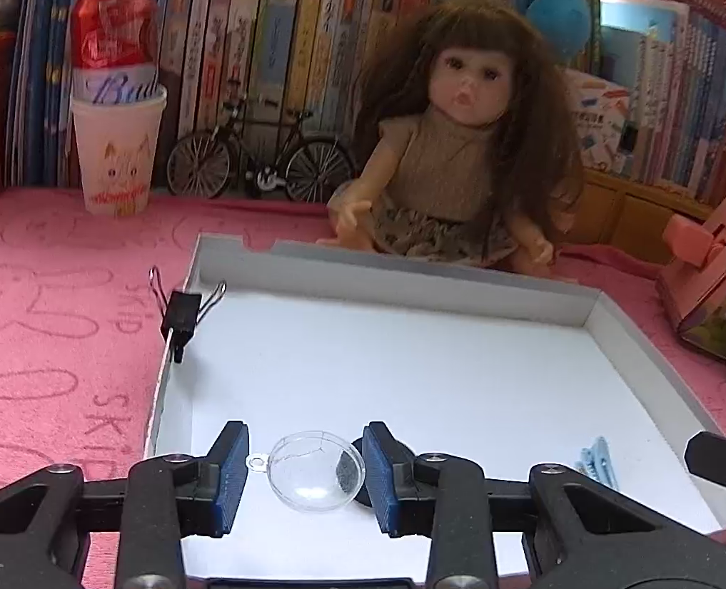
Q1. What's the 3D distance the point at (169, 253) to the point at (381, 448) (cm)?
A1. 28.5 cm

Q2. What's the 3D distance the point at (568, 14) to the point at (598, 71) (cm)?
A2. 11.6 cm

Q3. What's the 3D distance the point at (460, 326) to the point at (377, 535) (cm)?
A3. 18.5 cm

